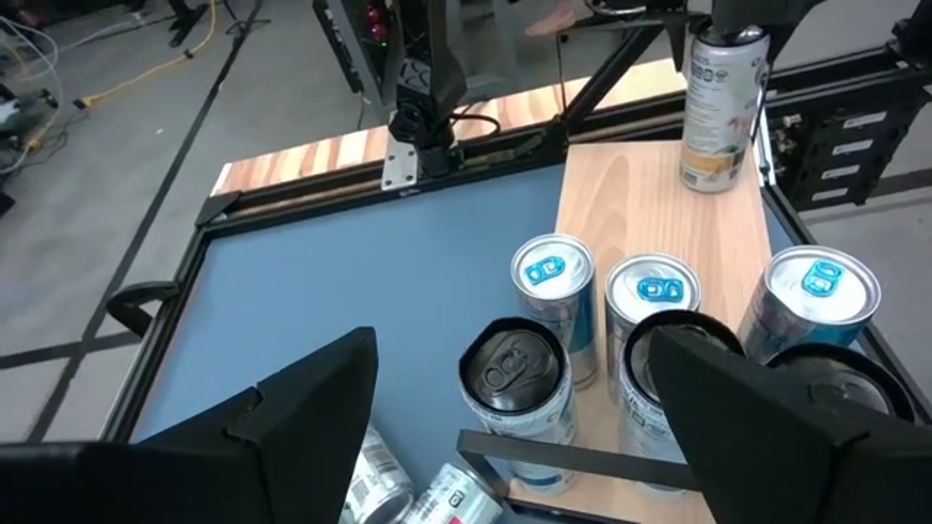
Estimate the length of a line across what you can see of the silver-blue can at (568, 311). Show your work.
Physical size ≈ 4.6 cm
Edges: (525, 313), (594, 310)
Apparent size = √((594 - 525)² + (313 - 310)²) = 69 px
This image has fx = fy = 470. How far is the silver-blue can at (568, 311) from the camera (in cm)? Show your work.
Depth = focal length · physical size / apparent size = 470 · 4.6 / 69 = 31.3 cm
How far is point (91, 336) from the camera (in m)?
1.887
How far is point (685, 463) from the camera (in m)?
0.221
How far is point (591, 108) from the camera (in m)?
0.597
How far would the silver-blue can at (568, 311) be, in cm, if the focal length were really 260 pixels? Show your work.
Depth = focal length · physical size / apparent size = 260 · 4.6 / 69 = 17.3 cm
